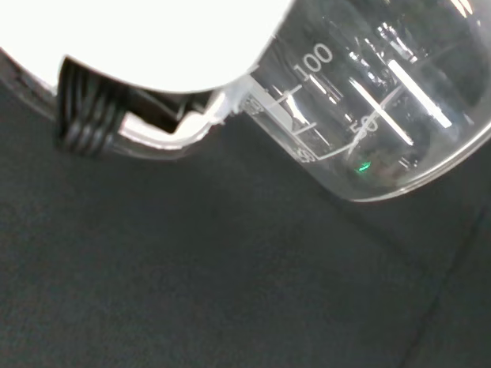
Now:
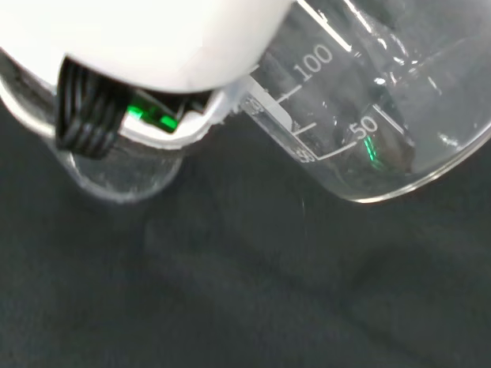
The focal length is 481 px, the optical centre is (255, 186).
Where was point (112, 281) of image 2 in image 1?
[116, 158]
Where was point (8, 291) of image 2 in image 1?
[6, 159]
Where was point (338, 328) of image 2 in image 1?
[319, 216]
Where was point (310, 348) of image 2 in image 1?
[293, 231]
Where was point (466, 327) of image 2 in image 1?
[420, 220]
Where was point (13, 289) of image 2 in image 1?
[12, 158]
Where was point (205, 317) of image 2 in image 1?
[205, 199]
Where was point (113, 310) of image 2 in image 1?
[117, 187]
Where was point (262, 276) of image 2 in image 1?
[259, 165]
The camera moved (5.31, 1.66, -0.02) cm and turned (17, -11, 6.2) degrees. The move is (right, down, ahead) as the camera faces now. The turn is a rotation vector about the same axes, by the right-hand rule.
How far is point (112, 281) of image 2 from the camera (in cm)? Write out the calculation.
Same point in image 1: (116, 158)
Lens distortion: small
Without the rotation = (116, 158) rotated by (-17, 11, -6.2) degrees = (215, 312)
Parallax in x = 215 − 112 = 103 px
Pixels from centre = 215 − 255 = -40 px
Depth = (focal length × move right − pixels from centre × move ahead) ÷ parallax = (481 × 5.31 − (-40) × (-0.02)) ÷ 103 = (2554.11 − 0.8) ÷ 103 = 2553.31 ÷ 103 = 24.8 cm
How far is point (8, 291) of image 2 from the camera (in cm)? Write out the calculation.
Same point in image 1: (6, 159)
Lens distortion: small
Without the rotation = (6, 159) rotated by (-17, 11, -6.2) degrees = (114, 322)
Parallax in x = 114 − 8 = 106 px
Pixels from centre = 114 − 255 = -141 px
Depth = (focal length × move right − pixels from centre × move ahead) ÷ parallax = (481 × 5.31 − (-141) × (-0.02)) ÷ 106 = (2554.11 − 2.82) ÷ 106 = 2551.29 ÷ 106 = 24.1 cm
